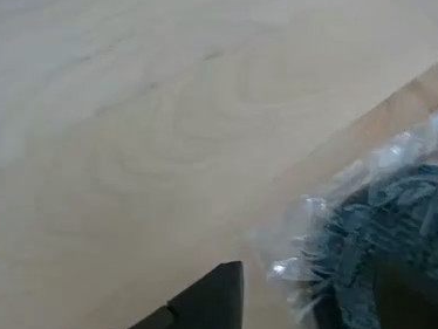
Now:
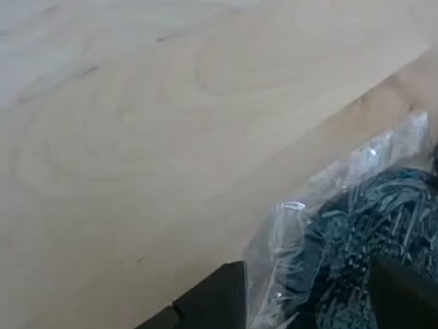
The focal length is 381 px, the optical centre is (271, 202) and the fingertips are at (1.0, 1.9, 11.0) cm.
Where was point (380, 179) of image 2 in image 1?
[399, 175]
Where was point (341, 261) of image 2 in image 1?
[362, 249]
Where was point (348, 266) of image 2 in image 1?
[368, 254]
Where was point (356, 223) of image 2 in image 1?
[376, 215]
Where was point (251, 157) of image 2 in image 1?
[281, 158]
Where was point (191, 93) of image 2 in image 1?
[233, 104]
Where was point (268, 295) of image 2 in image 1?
[296, 277]
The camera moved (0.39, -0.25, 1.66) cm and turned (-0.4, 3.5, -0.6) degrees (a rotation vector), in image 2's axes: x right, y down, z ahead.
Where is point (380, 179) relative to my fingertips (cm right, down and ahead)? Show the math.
Match in image 1: (399, 175)
Lens distortion: small
Without the rotation = (399, 175) rotated by (0.4, -3.5, 0.6) degrees = (374, 174)
Shift in x = 374 - 380 = -6 px, too small to triangulate
Estimated depth ≈ 14.0 cm
Right of the camera = (x - centre x) · depth / focal length = (380 - 271) · 14.0 / 381 = 4.0 cm
Down from the camera = (y - centre y) · depth / focal length = (179 - 202) · 14.0 / 381 = -0.8 cm
From the fingertips = (right, down, depth) - fingertips = (4.0, -0.8, 14.0) - (1.0, 1.9, 11.0) = (3.0, -2.7, 3.0) cm
Between the fingers? no
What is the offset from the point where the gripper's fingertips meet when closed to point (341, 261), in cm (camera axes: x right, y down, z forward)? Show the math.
Match in image 1: (362, 249)
Lens distortion: small
Without the rotation = (362, 249) rotated by (0.4, -3.5, 0.6) degrees = (337, 247)
Shift in y = 247 - 261 = -14 px
Pixels from centre = 247 - 202 = 45 px
Depth = (focal length · move down - pixels from centre · move ahead) / shift = (381 · (-0.25) - 45 · 1.66) / (-14) = (-95.25 - 74.7) / (-14) = -169.95 / (-14) = 12.1 cm
Right of the camera = (x - centre x) · depth / focal length = (341 - 271) · 12.1 / 381 = 2.2 cm
Down from the camera = (y - centre y) · depth / focal length = (261 - 202) · 12.1 / 381 = 1.9 cm
From the fingertips = (right, down, depth) - fingertips = (2.2, 1.9, 12.1) - (1.0, 1.9, 11.0) = (1.2, 0.0, 1.1) cm
Between the fingers? maybe
